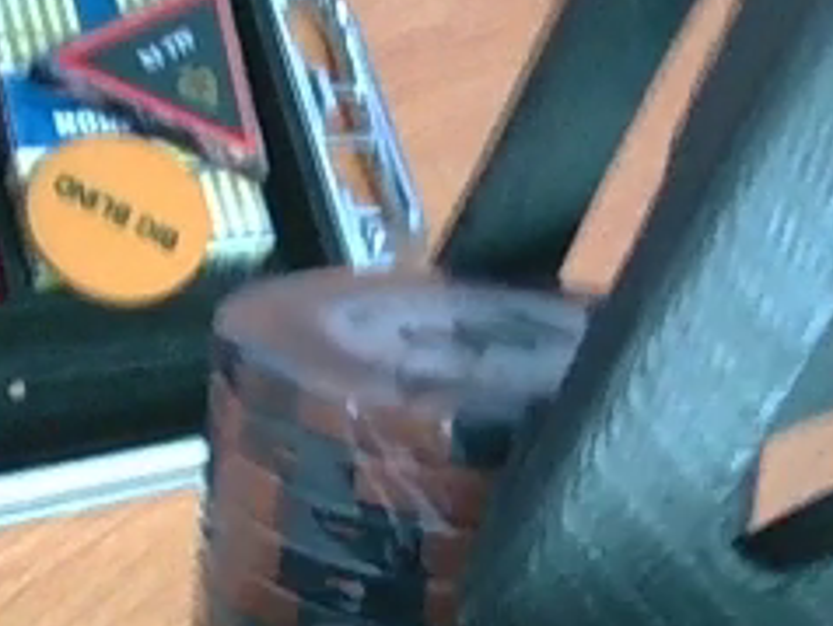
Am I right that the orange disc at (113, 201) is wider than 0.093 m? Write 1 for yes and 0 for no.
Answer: 0
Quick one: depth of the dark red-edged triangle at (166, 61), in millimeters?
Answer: Around 378 mm.
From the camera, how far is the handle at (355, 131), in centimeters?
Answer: 43.8 cm or so.
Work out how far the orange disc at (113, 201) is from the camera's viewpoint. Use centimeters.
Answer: Maybe 35.9 cm.
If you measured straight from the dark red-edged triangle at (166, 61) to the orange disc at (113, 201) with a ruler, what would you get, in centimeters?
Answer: Roughly 4.5 cm in a straight line.
